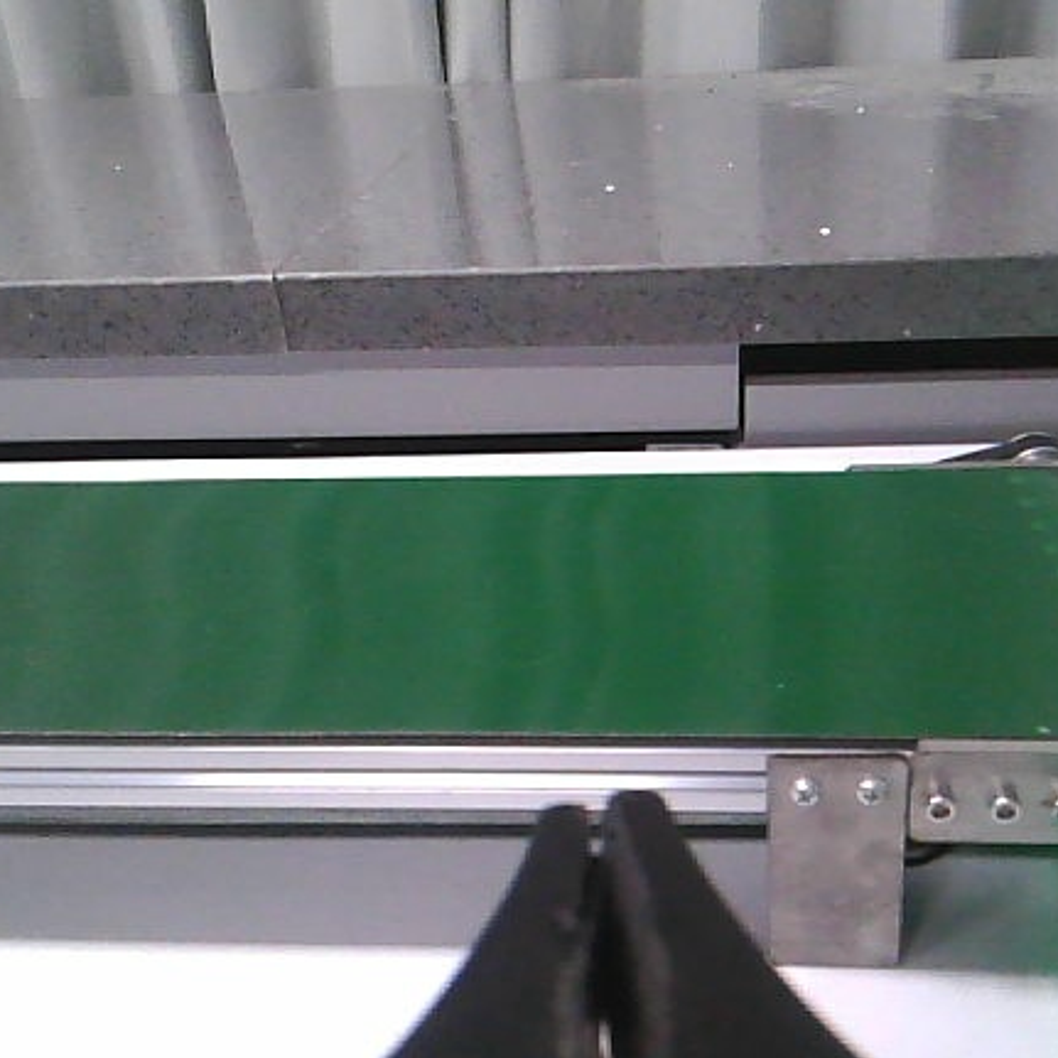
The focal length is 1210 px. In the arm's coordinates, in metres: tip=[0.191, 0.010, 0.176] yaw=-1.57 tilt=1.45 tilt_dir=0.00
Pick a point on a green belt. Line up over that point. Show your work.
Green belt: pixel (455, 602)
Spot straight below the gripper: below the picture
Gap right in the picture ~ -0.048 m
Gap up in the picture ~ 0.221 m
Picture right, in the arm's axes = (cos(yaw), sin(yaw)) = (cos(-1.57), sin(-1.57)) = (0.001, -1.000)
Picture up, in the arm's axes = (-sin(yaw), cos(yaw)) = (1.000, 0.001)
Move = gap right * picture right + gap up * picture up = -0.048 * (0.001, -1.000) + 0.221 * (1.000, 0.001) = (0.221, 0.048) m
New position = tip + move = (0.191, 0.010) + (0.221, 0.048) = (0.412, 0.058) m
Distance to move = sqrt(0.221**2 + 0.048**2) = 0.226 m
Lined up to begin with (within 0.02 m)? 0.226 >= 0.02, so no
